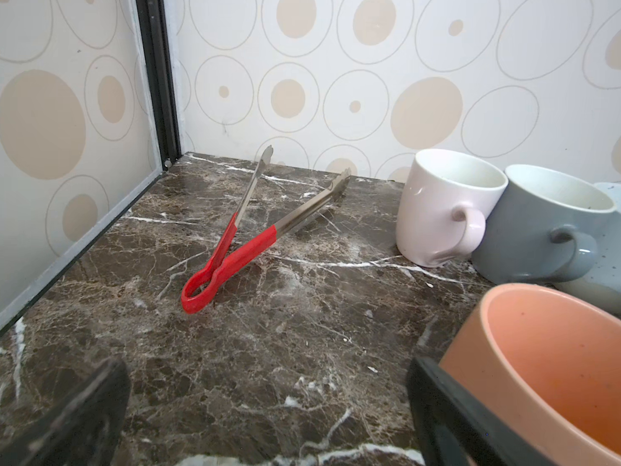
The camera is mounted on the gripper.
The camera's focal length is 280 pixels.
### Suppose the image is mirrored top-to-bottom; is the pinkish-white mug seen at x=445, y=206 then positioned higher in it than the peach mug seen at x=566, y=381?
no

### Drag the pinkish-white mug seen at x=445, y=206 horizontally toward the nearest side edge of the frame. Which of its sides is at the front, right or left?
right

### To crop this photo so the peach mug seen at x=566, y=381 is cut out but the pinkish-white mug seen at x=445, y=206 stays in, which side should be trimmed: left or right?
right

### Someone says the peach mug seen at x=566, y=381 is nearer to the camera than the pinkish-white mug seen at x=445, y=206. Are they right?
yes

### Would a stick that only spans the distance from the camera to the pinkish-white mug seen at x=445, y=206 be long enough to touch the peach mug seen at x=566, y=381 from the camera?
yes

